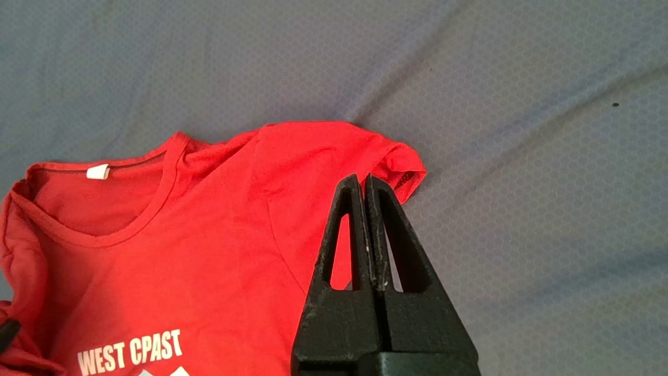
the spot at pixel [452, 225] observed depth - 11.9 in
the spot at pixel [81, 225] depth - 14.6 in
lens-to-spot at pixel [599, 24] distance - 11.2 in
